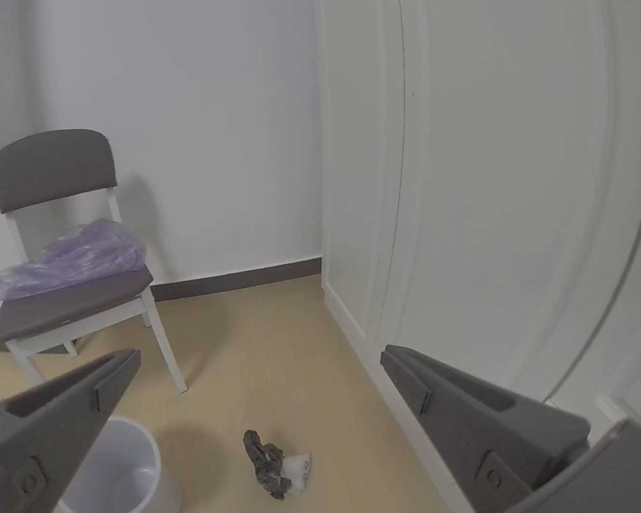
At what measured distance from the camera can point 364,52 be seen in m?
0.489

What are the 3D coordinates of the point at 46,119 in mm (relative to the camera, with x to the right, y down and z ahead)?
(-964, -476, 541)

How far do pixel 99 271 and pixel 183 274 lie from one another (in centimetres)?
59.7

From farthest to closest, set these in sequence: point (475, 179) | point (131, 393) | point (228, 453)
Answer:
point (131, 393) > point (228, 453) > point (475, 179)

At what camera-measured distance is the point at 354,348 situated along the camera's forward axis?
913 millimetres

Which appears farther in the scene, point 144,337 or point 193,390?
point 144,337

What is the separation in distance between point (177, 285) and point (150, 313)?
1.839 feet

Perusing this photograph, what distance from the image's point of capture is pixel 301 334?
987mm

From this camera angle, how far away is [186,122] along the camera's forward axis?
78.2 cm

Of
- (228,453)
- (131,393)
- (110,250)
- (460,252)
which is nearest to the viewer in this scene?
(460,252)

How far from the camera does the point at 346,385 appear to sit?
80.5 centimetres

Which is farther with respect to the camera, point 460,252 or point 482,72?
point 460,252

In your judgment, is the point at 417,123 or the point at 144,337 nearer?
the point at 417,123

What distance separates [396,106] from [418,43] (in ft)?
0.415

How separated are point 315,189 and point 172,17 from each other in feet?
2.857

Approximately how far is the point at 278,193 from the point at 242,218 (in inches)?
7.10

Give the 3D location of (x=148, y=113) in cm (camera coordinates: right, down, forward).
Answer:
(-58.7, -49.8, 71.1)

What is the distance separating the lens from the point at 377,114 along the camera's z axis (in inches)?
20.63

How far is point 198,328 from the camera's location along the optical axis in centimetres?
95.4

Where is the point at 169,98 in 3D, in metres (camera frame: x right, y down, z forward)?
(-0.507, -0.551, 0.719)

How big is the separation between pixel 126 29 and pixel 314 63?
2.329ft

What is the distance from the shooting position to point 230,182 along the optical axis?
952mm

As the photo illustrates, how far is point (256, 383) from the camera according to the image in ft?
2.576
